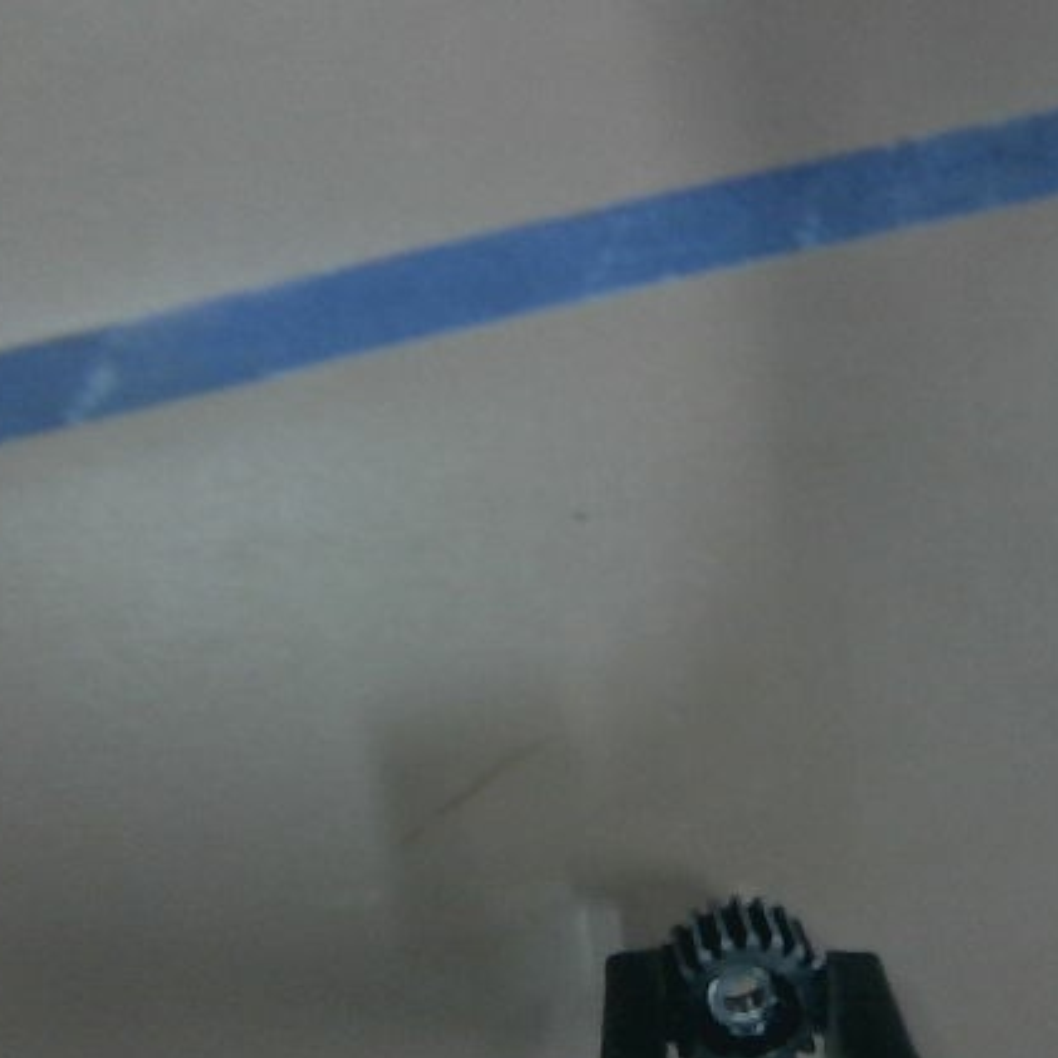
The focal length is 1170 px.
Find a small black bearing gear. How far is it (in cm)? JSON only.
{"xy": [750, 1011], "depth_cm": 15.0}
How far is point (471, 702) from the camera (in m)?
0.152
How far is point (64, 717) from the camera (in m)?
0.146
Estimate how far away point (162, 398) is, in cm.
13.9
